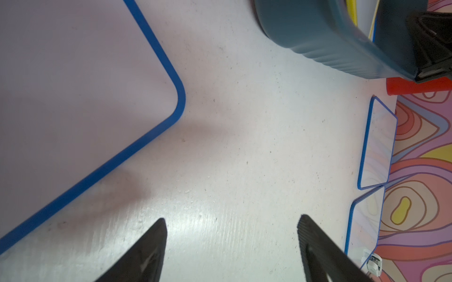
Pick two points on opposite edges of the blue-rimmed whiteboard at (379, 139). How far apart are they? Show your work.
True size: about 21.2 cm
Edge pixels: (371, 187), (385, 105)
Size in the image = sqrt((385 - 371)^2 + (187 - 105)^2) = 83 px
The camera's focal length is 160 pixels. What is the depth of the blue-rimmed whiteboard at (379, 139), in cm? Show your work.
Depth = focal length * true size / size in the image = 160 * 21.2 / 83 = 40.9 cm
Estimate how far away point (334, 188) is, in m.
0.294
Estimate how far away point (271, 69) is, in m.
0.166
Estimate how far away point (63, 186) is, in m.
0.084
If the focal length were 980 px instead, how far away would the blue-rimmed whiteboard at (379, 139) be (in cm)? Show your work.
Depth = focal length * true size / size in the image = 980 * 21.2 / 83 = 250.3 cm
